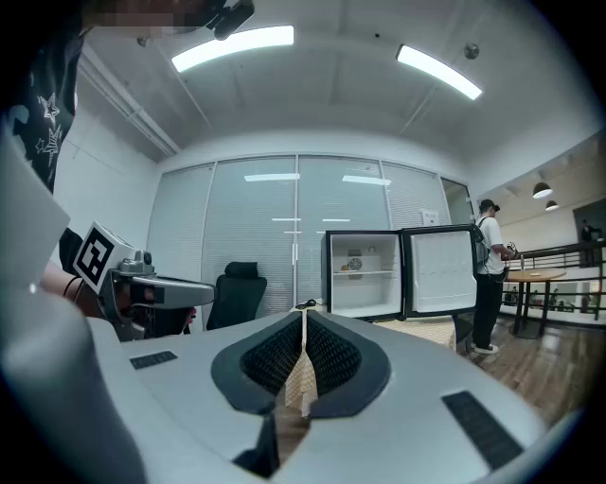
how far away is pixel (345, 121) from the camera in this shot
(A) 1.8 metres
(B) 1.0 metres
(A)
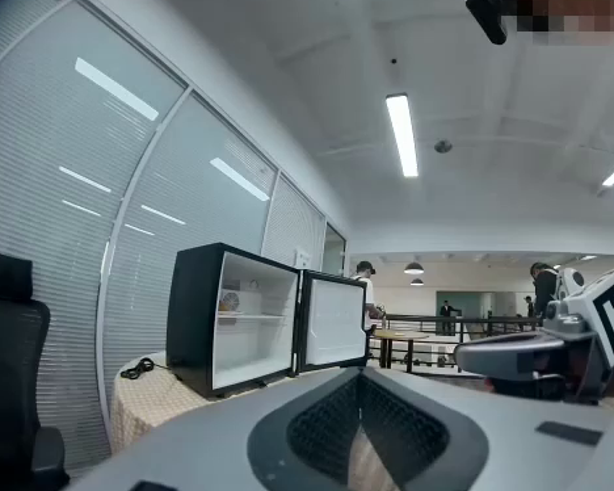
how far away is pixel (381, 155) from the camera in this shot
(A) 0.8 metres
(B) 3.0 metres
(C) 1.5 metres
(B)
